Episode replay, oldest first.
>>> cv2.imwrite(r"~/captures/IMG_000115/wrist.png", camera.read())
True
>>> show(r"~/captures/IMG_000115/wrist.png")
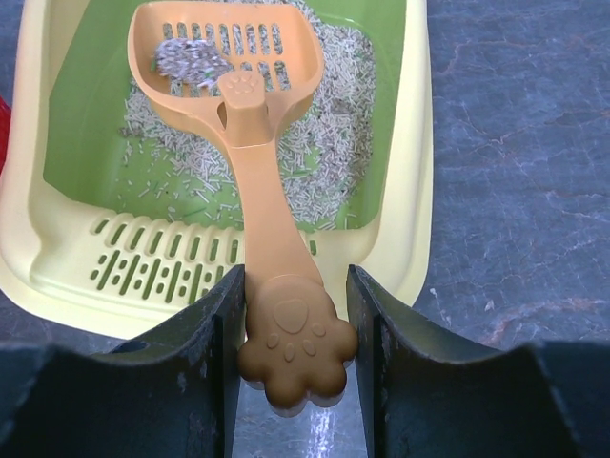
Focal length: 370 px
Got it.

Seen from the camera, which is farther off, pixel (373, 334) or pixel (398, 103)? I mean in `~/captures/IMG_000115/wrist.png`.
pixel (398, 103)
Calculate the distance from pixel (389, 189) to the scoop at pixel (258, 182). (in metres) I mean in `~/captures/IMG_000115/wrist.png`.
0.098 metres
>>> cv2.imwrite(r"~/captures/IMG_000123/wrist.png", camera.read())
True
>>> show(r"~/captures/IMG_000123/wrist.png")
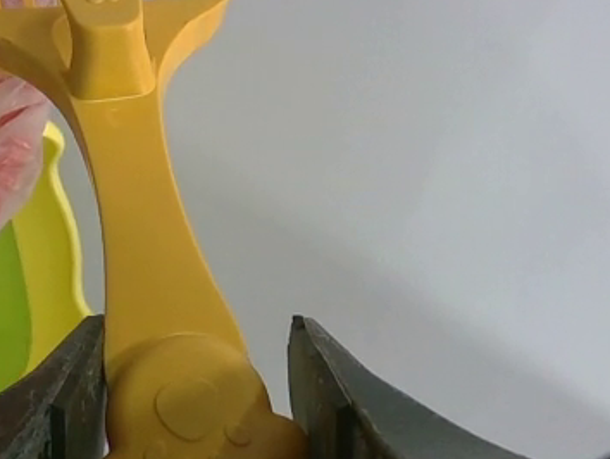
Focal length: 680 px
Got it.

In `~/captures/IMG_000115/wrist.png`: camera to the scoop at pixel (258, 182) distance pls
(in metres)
0.151 metres
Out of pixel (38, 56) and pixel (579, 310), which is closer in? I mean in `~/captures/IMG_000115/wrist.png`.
pixel (38, 56)
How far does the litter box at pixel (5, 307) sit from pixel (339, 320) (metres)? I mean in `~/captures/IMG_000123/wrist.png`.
0.335 metres
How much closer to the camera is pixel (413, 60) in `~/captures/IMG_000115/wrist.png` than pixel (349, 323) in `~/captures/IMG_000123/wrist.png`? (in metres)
0.497 metres
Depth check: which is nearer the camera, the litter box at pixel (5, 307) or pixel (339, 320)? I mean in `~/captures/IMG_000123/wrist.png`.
the litter box at pixel (5, 307)
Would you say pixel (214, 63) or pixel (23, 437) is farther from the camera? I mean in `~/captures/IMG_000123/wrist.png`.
pixel (214, 63)
